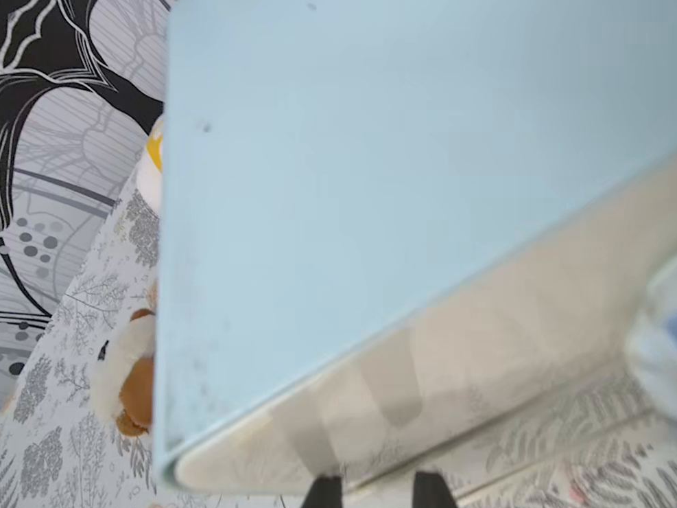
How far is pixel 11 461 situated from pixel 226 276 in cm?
51.1

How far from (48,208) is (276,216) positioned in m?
0.596

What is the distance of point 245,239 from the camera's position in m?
0.084

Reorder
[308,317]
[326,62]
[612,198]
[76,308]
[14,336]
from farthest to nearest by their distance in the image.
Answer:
[14,336] → [76,308] → [326,62] → [308,317] → [612,198]

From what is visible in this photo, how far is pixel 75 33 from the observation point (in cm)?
55.2

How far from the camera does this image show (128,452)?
363 mm

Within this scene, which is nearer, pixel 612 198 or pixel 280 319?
pixel 612 198

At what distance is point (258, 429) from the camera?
72mm

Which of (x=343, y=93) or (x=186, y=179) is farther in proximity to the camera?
(x=186, y=179)

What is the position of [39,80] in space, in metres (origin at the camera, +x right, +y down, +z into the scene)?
(-0.333, -0.183, 0.542)

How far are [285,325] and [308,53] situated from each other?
0.054 meters

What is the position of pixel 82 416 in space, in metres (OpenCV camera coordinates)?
(-0.217, 0.129, 0.421)

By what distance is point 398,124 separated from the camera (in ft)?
0.230

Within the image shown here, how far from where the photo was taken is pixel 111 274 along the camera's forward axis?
0.488m

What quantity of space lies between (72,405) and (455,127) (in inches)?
18.72

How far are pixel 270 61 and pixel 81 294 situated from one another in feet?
1.603

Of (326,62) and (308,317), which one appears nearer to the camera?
(308,317)

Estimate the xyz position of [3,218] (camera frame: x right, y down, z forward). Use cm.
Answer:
(-37.2, -3.8, 55.0)

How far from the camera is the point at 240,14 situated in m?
0.120

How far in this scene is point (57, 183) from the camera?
0.577 metres

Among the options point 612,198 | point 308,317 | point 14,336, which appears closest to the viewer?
point 612,198

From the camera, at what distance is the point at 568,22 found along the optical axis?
0.057 metres
